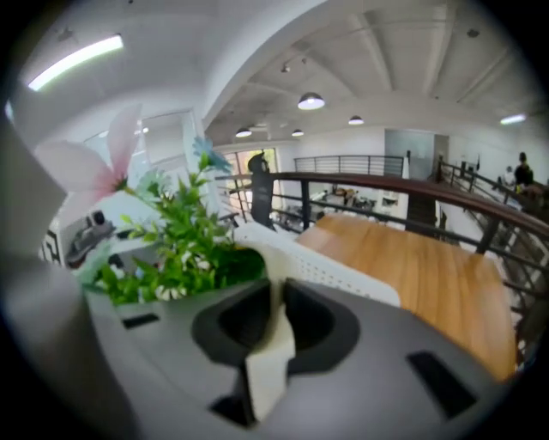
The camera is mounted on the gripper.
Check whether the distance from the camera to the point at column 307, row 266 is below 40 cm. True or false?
True
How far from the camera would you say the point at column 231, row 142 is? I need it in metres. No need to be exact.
5.04 m
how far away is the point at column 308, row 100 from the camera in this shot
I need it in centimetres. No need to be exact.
191 cm
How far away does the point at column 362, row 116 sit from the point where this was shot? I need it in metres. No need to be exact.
4.12 m
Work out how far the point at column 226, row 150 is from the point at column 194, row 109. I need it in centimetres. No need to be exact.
353 cm
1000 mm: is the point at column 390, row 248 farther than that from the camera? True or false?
False
